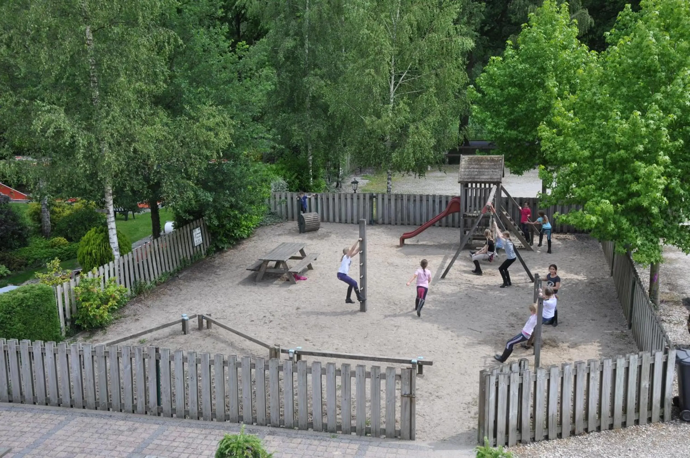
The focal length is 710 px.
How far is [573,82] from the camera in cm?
2117

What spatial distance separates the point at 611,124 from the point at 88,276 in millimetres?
11690

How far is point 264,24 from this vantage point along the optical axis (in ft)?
94.4

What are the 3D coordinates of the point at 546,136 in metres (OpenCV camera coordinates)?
(4.61, -2.11, 16.22)

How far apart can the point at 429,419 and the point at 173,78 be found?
12.4 metres

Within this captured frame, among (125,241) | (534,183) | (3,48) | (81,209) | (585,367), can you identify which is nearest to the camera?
(585,367)

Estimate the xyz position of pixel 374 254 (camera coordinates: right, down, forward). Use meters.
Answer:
(0.90, 0.77, 21.52)

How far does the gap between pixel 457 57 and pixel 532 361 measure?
16.7m

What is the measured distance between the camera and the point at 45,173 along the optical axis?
16375 millimetres

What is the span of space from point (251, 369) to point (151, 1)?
30.9ft

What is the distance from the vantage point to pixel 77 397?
1149 centimetres

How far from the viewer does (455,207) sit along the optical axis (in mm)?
23172

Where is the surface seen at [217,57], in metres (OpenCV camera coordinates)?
(-3.47, -4.67, 19.30)

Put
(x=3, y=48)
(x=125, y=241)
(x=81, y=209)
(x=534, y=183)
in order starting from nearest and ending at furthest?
(x=3, y=48)
(x=125, y=241)
(x=81, y=209)
(x=534, y=183)

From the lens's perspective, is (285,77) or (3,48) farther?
(285,77)

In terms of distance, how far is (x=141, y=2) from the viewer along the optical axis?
16281mm

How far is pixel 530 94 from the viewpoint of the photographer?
23.1 metres

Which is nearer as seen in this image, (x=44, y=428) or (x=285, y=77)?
(x=44, y=428)

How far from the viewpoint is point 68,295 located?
1534 cm

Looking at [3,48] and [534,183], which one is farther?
[534,183]

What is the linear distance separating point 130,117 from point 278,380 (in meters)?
8.71

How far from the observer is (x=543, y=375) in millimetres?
9945

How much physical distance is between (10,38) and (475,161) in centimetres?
1333
